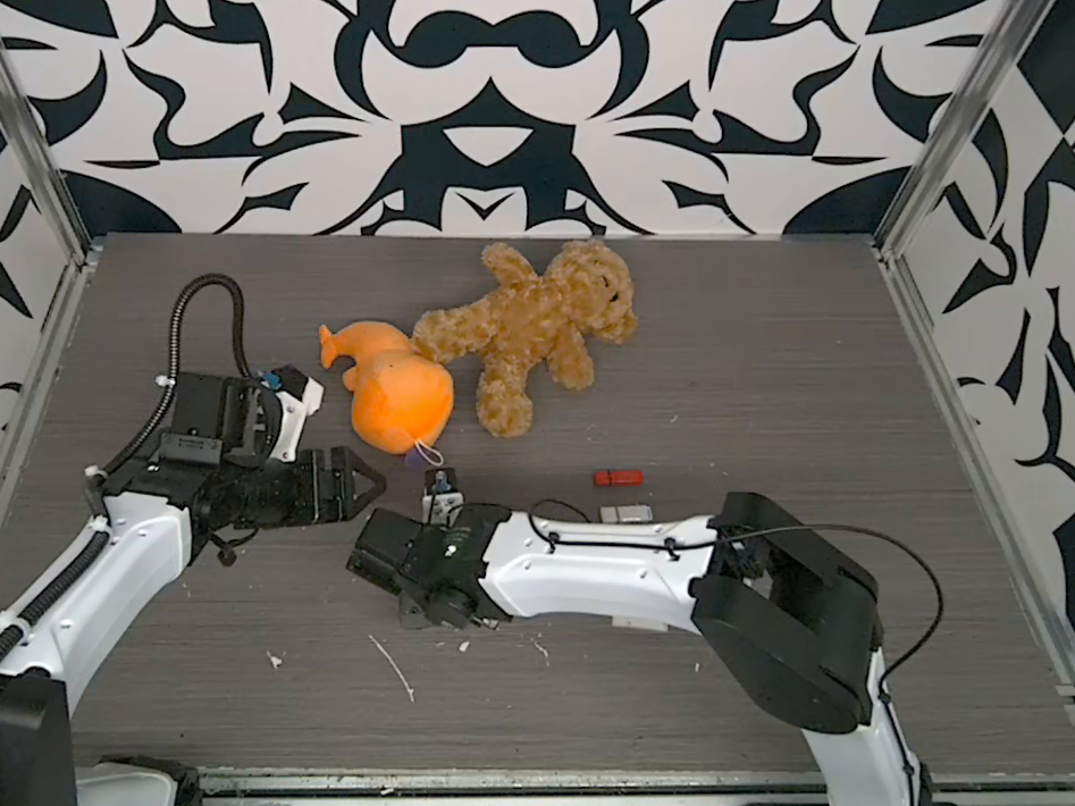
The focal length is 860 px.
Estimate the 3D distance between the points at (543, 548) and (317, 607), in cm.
38.3
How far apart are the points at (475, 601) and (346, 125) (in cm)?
68.7
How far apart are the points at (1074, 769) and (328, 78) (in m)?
1.066
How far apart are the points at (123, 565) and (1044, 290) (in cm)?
98.8
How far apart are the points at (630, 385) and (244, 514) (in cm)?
54.7
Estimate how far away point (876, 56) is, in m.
1.052
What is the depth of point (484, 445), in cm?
100.5
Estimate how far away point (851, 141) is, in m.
1.151
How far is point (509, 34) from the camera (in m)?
1.022
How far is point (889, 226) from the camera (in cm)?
123.5
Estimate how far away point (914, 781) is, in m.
0.646
